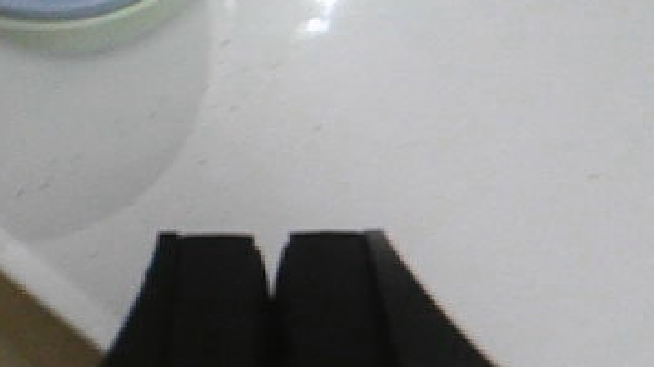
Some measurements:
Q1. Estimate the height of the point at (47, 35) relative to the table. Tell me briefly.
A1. It's 0.051 m up.

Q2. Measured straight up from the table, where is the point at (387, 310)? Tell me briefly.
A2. It's 0.233 m up.

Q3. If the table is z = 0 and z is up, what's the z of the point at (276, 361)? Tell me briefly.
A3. Its height is 0.232 m.

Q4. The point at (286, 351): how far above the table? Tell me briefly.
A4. Its height is 0.231 m.

